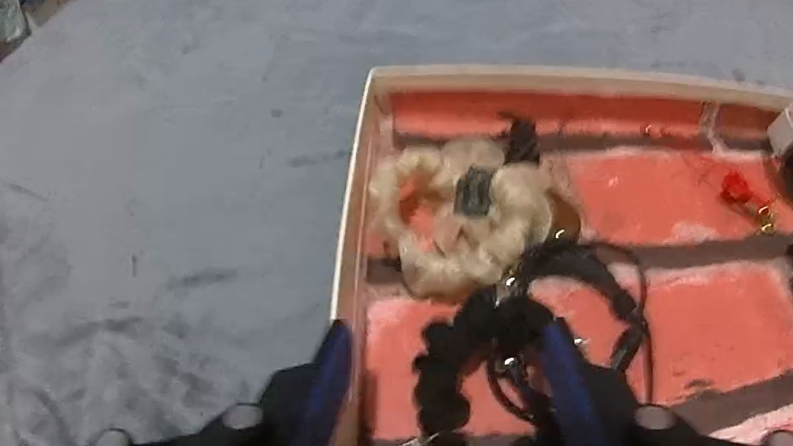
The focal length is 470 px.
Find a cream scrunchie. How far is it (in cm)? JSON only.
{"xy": [475, 249], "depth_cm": 17.2}
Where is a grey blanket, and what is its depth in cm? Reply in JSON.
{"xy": [112, 242], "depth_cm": 19.3}
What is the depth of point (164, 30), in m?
0.356
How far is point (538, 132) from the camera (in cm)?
25.3
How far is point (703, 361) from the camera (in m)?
0.159
